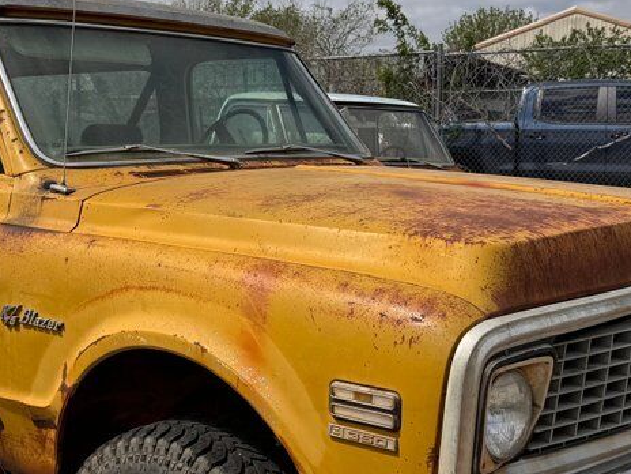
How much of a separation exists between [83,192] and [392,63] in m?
11.6

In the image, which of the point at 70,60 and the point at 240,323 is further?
the point at 70,60

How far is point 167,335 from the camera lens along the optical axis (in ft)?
7.56

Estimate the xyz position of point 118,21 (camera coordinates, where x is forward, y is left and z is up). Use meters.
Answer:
(3.42, 0.69, 0.76)

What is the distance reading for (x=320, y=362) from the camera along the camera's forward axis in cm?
210

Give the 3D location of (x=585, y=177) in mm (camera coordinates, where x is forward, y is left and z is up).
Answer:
(12161, -3227, 713)

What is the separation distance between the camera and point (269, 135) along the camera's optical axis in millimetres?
3605

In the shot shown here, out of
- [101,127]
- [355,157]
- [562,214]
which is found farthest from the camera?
[355,157]

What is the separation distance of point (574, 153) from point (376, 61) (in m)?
3.16

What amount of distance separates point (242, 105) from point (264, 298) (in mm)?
1666

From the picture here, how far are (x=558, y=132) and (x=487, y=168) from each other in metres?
0.93

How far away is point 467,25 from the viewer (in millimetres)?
51027

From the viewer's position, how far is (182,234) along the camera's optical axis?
2448 millimetres

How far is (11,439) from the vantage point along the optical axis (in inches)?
111

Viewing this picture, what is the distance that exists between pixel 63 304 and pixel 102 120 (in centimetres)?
80

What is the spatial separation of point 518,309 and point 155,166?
1.39 metres

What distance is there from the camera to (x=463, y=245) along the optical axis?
2106 millimetres

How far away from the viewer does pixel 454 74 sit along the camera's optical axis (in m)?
13.2

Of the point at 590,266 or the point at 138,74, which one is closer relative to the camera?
the point at 590,266

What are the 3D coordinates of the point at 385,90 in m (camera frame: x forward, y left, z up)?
(14.38, -1.00, 2.12)

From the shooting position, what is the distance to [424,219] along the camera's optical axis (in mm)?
2299

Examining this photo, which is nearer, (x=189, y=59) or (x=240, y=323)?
(x=240, y=323)

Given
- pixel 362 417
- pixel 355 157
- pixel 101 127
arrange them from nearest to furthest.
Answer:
pixel 362 417
pixel 101 127
pixel 355 157
